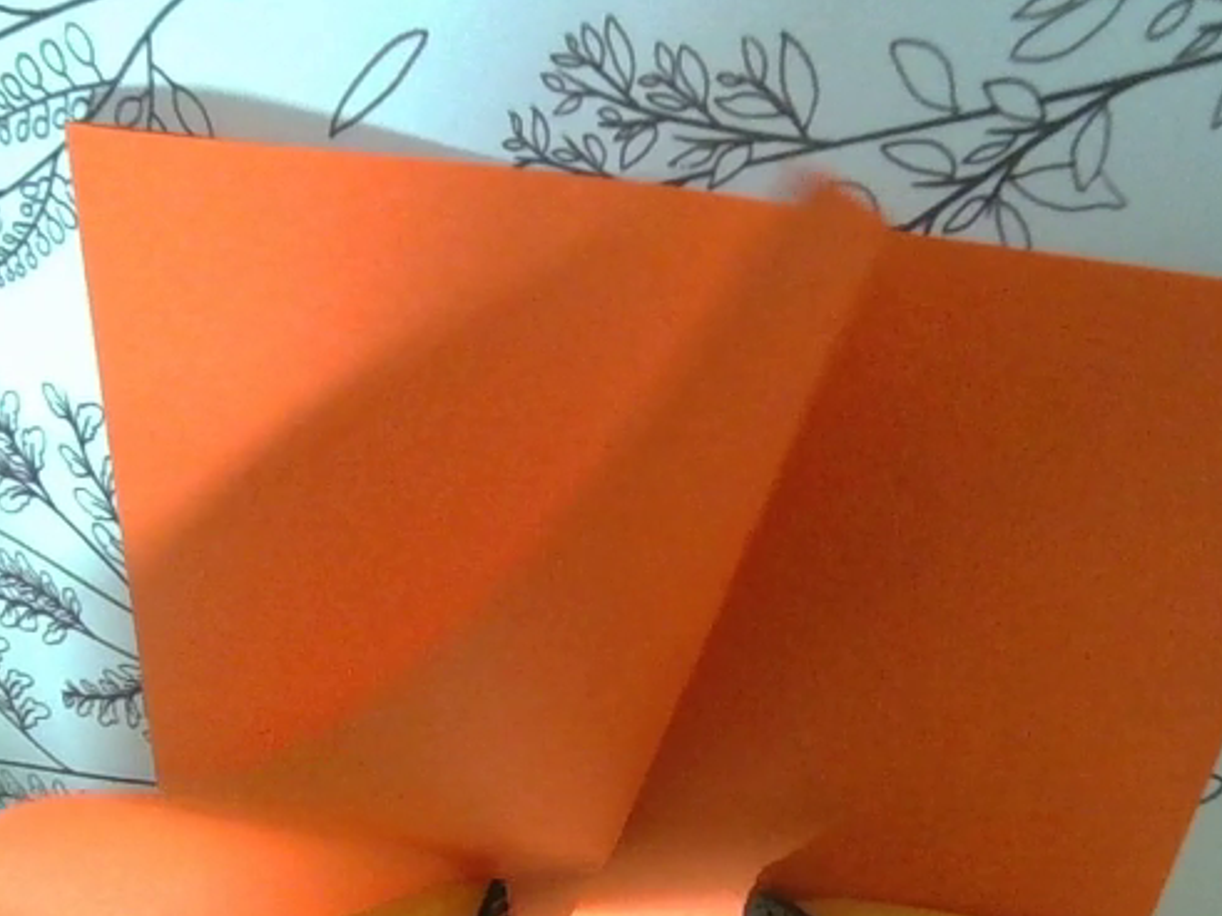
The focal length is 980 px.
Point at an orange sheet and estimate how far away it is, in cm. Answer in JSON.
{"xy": [623, 548], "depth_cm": 7.6}
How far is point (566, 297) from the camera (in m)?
0.071
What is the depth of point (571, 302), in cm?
7.1
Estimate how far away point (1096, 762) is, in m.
0.071
